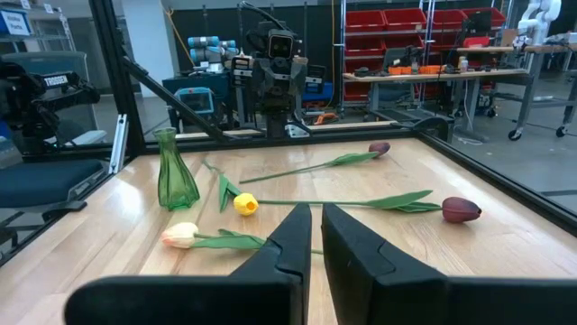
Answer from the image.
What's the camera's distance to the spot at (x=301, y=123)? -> 788 mm
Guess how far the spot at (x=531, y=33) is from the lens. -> 2912 mm
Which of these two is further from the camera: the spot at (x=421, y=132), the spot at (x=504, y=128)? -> the spot at (x=504, y=128)
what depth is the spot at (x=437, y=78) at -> 2933 mm
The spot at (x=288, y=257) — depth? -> 65 mm
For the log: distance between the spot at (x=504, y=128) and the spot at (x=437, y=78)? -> 1364 mm
